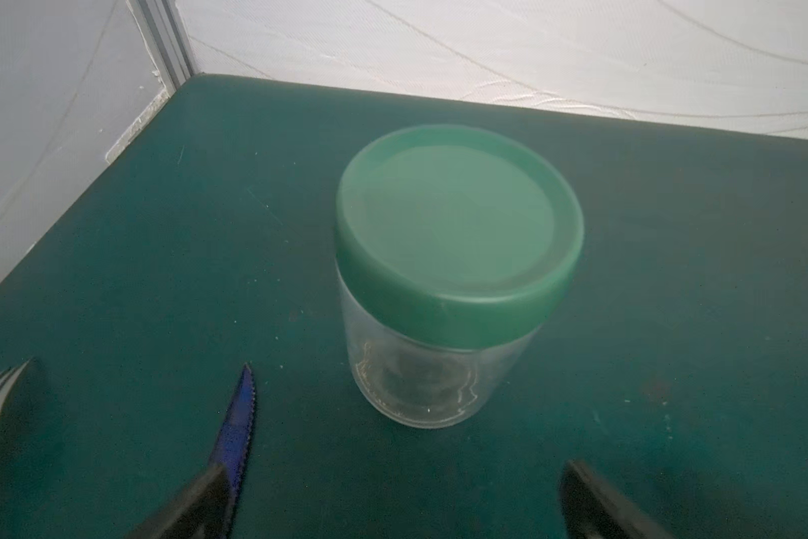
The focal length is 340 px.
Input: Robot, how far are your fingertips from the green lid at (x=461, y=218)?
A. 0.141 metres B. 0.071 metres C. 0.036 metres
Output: B. 0.071 metres
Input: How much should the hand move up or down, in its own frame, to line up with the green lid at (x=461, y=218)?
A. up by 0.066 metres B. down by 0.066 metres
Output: A. up by 0.066 metres
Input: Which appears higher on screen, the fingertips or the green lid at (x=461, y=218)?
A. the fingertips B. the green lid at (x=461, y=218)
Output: B. the green lid at (x=461, y=218)
